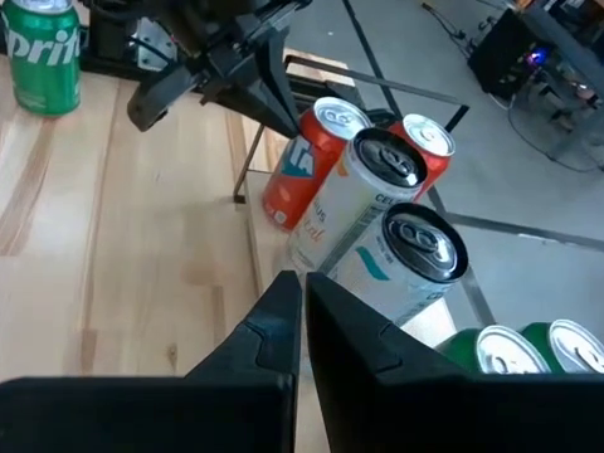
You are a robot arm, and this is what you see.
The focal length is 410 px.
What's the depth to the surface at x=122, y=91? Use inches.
20.0 inches.
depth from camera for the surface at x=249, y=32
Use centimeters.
29.0 centimeters.
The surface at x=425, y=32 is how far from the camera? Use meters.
3.679 meters.
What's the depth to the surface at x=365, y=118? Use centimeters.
35.5 centimeters.
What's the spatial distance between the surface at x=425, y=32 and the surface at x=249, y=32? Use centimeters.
390.9 centimeters.
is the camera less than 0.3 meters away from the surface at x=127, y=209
No.
